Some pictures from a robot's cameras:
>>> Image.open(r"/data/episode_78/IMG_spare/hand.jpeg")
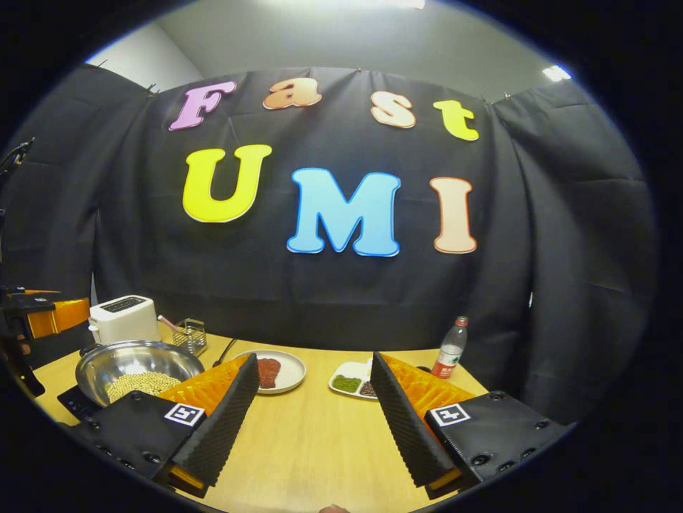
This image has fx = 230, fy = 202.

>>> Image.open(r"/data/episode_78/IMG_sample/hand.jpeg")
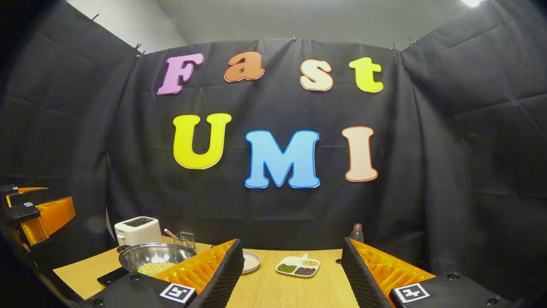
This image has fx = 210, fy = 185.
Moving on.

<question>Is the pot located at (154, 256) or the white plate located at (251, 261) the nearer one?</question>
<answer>pot</answer>
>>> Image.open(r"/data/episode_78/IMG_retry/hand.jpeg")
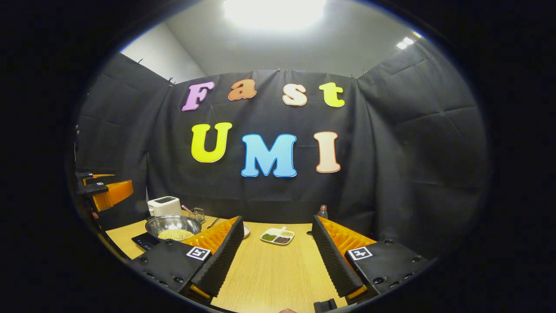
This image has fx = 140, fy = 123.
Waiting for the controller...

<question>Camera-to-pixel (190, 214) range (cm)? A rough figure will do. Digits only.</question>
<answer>66</answer>
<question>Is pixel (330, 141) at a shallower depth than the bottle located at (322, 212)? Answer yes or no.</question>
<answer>no</answer>
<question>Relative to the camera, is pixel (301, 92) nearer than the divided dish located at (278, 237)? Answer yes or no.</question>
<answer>no</answer>
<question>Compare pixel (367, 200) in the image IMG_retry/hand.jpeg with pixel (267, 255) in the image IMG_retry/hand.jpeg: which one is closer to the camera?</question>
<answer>pixel (267, 255) in the image IMG_retry/hand.jpeg</answer>
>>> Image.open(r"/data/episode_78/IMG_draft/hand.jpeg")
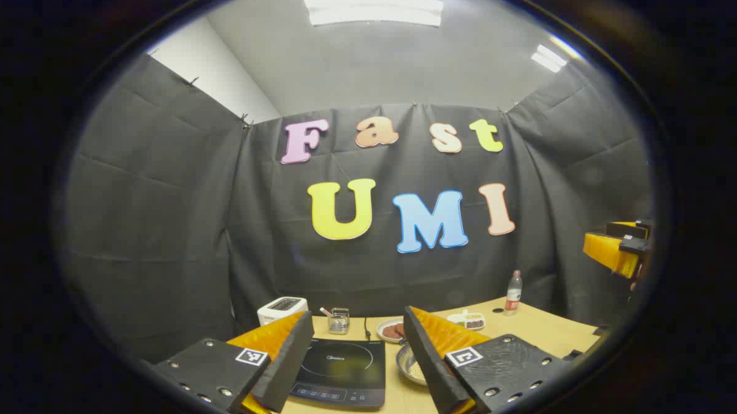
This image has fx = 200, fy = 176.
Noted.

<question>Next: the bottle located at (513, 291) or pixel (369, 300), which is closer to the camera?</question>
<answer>bottle located at (513, 291)</answer>
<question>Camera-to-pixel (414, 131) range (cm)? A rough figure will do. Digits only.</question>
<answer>112</answer>
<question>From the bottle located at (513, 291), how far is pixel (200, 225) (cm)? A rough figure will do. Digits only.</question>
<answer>153</answer>
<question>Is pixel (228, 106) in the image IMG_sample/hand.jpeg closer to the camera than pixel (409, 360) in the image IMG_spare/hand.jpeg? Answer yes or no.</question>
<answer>no</answer>
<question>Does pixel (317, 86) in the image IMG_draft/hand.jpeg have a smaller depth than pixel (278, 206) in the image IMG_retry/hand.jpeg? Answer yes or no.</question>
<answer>no</answer>
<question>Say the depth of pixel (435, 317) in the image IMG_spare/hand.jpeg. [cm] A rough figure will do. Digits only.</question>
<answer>74</answer>
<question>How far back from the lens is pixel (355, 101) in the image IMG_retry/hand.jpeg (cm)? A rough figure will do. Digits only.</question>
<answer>92</answer>
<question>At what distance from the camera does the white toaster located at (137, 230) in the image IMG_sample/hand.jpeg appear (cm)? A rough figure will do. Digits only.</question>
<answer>59</answer>
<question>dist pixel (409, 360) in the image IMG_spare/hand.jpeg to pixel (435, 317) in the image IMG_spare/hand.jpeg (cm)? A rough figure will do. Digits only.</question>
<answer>20</answer>
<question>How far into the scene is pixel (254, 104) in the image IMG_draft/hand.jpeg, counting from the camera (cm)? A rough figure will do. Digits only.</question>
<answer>180</answer>
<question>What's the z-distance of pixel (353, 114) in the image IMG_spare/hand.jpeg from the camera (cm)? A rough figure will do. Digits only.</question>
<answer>72</answer>
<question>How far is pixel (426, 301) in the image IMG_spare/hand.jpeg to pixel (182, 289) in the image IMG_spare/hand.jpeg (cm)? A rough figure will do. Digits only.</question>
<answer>87</answer>
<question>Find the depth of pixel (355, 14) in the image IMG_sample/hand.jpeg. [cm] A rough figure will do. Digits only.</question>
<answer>177</answer>
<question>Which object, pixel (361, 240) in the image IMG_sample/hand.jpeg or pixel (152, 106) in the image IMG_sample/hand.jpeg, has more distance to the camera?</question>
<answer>pixel (152, 106) in the image IMG_sample/hand.jpeg</answer>
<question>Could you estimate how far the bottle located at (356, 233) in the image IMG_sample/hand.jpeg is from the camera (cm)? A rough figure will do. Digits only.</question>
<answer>65</answer>
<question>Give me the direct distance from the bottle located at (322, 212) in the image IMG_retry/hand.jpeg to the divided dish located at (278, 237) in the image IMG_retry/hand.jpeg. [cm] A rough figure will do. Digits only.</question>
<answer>27</answer>
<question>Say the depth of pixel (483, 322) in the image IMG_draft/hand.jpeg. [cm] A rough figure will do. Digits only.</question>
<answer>58</answer>
